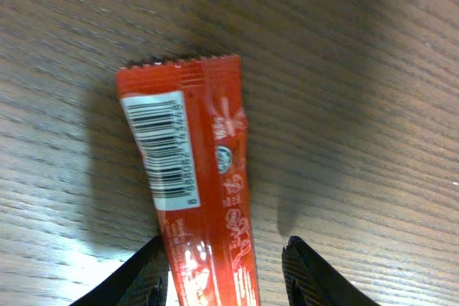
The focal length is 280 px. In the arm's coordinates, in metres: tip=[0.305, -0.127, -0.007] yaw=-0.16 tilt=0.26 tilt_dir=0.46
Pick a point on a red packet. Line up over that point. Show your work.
Red packet: at (181, 100)
Going straight down, the gripper lands at: (220, 250)
Gap right in the image ≈ -0.011 m
Gap up in the image ≈ 0.052 m
Image right, in the arm's axes = (cos(yaw), sin(yaw)) = (cos(-0.16), sin(-0.16)) = (0.987, -0.159)
Image up, in the arm's axes = (-sin(yaw), cos(yaw)) = (0.159, 0.987)
Move = gap right × image right + gap up × image up = -0.011 × (0.987, -0.159) + 0.052 × (0.159, 0.987) = (-0.003, 0.053) m
Goal = tip + move = (0.305, -0.127) + (-0.003, 0.053) = (0.302, -0.074) m
Length of the move = √((-0.003)² + 0.053²) = 0.053 m
Already lined up (within 0.02 m)? 0.053 ≥ 0.02, so no
